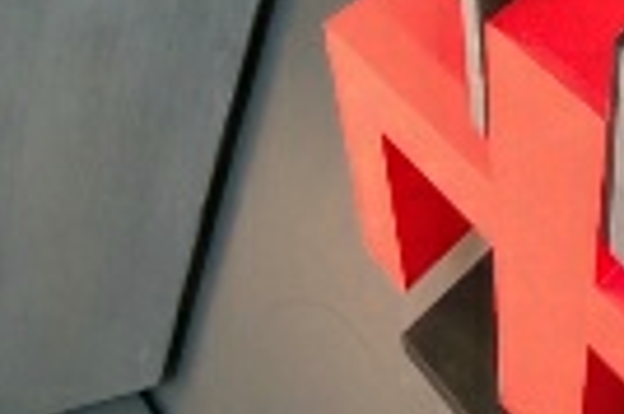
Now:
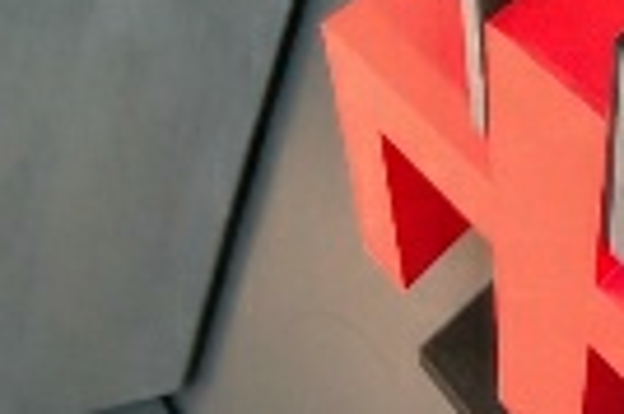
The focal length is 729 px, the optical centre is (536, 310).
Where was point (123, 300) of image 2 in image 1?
[97, 291]
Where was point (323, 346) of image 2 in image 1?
[306, 335]
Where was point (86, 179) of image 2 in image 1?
[54, 164]
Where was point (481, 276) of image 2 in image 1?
[469, 258]
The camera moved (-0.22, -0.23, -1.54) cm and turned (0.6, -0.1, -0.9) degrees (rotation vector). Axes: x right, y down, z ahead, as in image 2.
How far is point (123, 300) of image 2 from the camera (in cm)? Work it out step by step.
Match in image 1: (97, 291)
Lens distortion: small
Without the rotation = (97, 291) rotated by (-0.6, 0.1, 0.9) degrees = (99, 292)
Shift in x = 99 - 123 = -24 px
Pixels from centre = 99 - 536 = -437 px
Depth = (focal length × move right - pixels from centre × move ahead) / shift = (729 × (-0.22) - (-437) × (-1.54)) / (-24) = (-160.38 - 672.98) / (-24) = -833.36 / (-24) = 34.7 cm
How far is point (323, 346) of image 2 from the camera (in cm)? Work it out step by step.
Match in image 1: (306, 335)
Lens distortion: small, but non-square pixels can throw off triangulation
Depth by eye ≈ 32.4 cm
